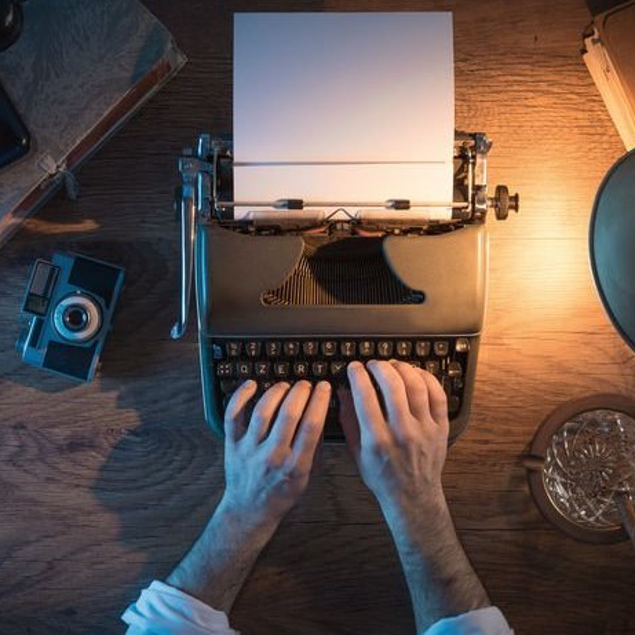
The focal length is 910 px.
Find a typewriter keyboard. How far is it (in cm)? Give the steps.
Location: (334, 365)
Endpoints: (215, 365), (466, 362)
Apparent size = sqrt((466 - 215)^2 + (365 - 362)^2) = 251 px
Actual size ≈ 24.1 cm
Depth = focal length * actual size / apparent size = 910 * 24.1 / 251 = 87.4 cm
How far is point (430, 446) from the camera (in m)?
0.884
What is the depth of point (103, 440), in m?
0.960
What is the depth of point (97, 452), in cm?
96.0
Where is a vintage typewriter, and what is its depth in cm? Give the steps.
Location: (334, 281)
Endpoints: (182, 284), (485, 281)
Apparent size = sqrt((485 - 182)^2 + (284 - 281)^2) = 303 px
Actual size ≈ 28.1 cm
Depth = focal length * actual size / apparent size = 910 * 28.1 / 303 = 84.4 cm
